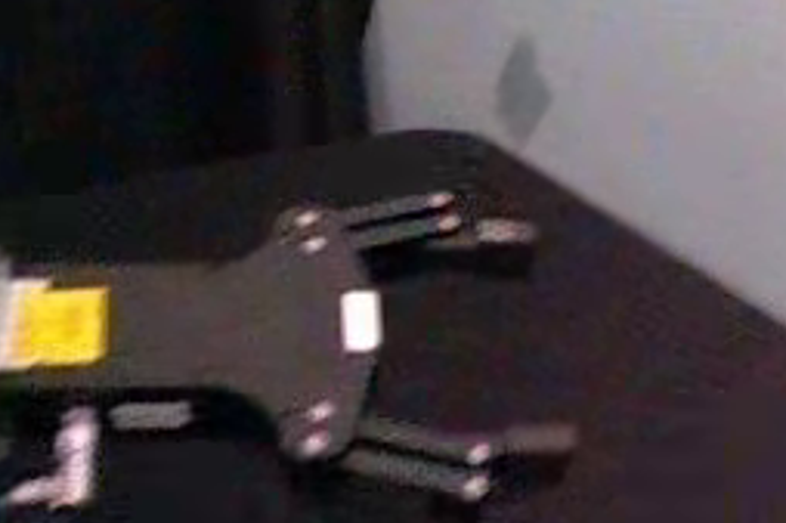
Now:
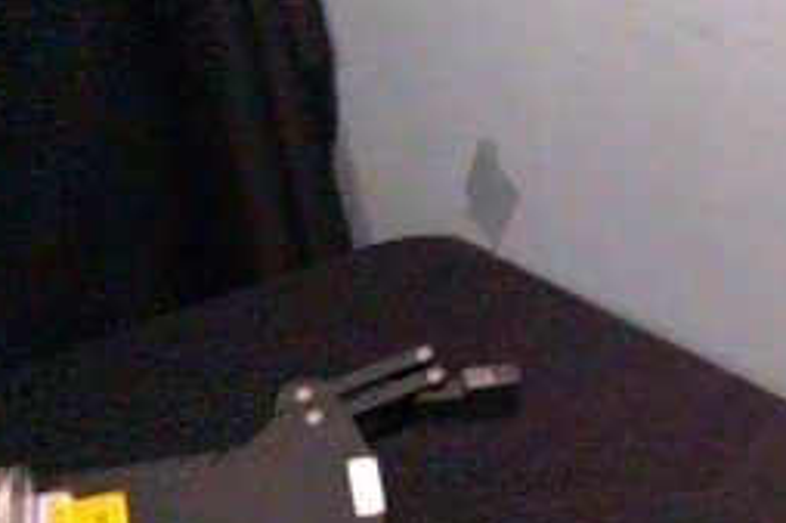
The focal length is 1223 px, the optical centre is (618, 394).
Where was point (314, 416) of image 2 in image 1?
[315, 243]
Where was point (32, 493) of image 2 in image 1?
[6, 276]
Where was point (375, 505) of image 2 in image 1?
[368, 342]
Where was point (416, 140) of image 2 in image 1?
[451, 30]
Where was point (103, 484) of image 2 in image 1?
[83, 279]
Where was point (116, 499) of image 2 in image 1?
[93, 295]
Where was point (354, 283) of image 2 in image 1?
[368, 155]
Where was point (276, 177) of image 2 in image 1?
[302, 52]
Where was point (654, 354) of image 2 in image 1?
[669, 272]
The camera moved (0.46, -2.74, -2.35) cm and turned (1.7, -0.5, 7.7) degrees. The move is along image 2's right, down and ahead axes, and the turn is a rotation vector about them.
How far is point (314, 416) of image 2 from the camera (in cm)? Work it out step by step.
In image 1: (315, 243)
Lens distortion: small
Corrected for the turn = (315, 243) rotated by (-1.7, 0.5, -7.7) degrees = (312, 321)
Disparity in y = 321 - 416 = -95 px
Pixels from centre = 321 - 394 = -73 px
Depth = (focal length * move down - pixels from centre * move ahead) / disparity = (1223 * (-2.74) - (-73) * (-2.35)) / (-95) = (-3351.02 - 171.55) / (-95) = -3522.57 / (-95) = 37.1 cm
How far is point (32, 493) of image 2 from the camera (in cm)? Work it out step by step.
In image 1: (6, 276)
Lens distortion: small
Corrected for the turn = (6, 276) rotated by (-1.7, 0.5, -7.7) degrees = (12, 395)
Disparity in y = 395 - 493 = -98 px
Pixels from centre = 395 - 394 = 1 px
Depth = (focal length * move down - pixels from centre * move ahead) / disparity = (1223 * (-2.74) - 1 * (-2.35)) / (-98) = (-3351.02 - (-2.35)) / (-98) = -3348.67 / (-98) = 34.2 cm
